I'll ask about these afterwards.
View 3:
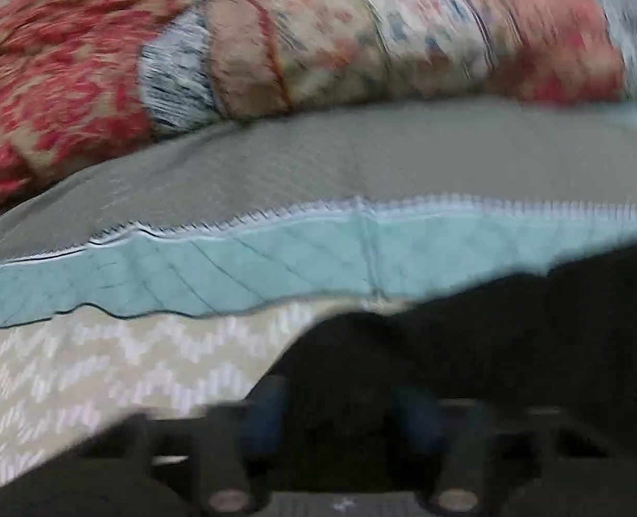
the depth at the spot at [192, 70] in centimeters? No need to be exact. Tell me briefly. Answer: The spot at [192, 70] sits about 35 cm away.
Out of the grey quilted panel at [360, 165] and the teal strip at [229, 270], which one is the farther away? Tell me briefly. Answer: The grey quilted panel is further away.
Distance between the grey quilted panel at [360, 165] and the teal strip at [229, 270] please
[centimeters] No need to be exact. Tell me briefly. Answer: My estimate is 14 cm.
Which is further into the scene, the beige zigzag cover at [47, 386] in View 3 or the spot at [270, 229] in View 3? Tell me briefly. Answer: The spot at [270, 229] in View 3 lies farther out.
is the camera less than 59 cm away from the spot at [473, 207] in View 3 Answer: Yes.
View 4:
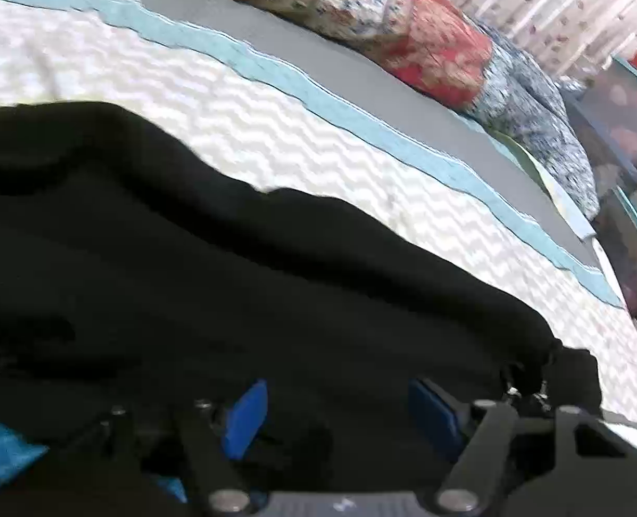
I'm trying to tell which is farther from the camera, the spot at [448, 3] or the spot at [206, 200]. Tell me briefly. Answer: The spot at [448, 3].
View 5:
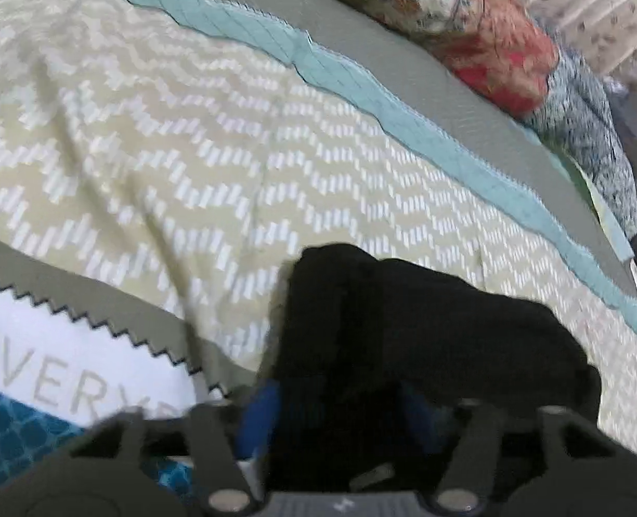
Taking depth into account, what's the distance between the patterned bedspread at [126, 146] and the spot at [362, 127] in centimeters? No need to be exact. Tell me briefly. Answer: They're about 21 cm apart.
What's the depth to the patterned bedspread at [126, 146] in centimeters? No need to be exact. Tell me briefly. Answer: 18 cm.
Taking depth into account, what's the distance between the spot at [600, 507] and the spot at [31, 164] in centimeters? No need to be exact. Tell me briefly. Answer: Roughly 23 cm in a straight line.
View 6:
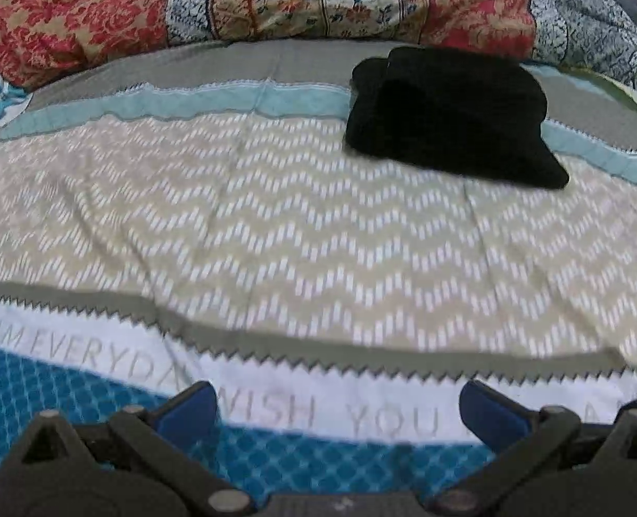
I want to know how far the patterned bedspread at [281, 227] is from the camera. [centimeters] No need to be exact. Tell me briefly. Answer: About 28 cm from the camera.
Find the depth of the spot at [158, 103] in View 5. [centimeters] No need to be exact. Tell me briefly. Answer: I'd say 21 cm.
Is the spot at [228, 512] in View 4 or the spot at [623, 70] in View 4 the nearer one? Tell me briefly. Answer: The spot at [228, 512] in View 4, I think.
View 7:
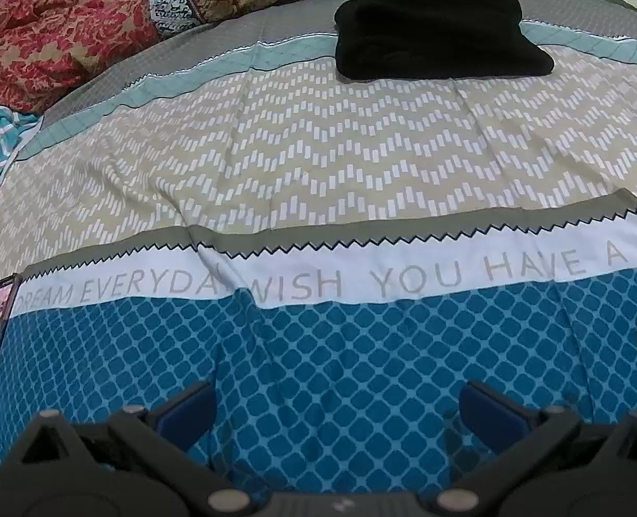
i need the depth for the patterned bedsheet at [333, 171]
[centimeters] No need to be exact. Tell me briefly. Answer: I'd estimate 28 cm.
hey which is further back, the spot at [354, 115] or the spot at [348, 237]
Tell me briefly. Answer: The farther one is the spot at [354, 115].
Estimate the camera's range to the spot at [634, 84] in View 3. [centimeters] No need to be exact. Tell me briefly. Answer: 38 cm or so.
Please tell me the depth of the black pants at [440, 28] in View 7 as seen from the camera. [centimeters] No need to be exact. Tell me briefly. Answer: It's roughly 31 cm from the lens.
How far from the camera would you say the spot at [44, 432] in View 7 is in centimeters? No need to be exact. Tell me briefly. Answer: Around 7 cm.
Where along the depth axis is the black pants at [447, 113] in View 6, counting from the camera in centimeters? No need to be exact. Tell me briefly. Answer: 31 cm from the camera.
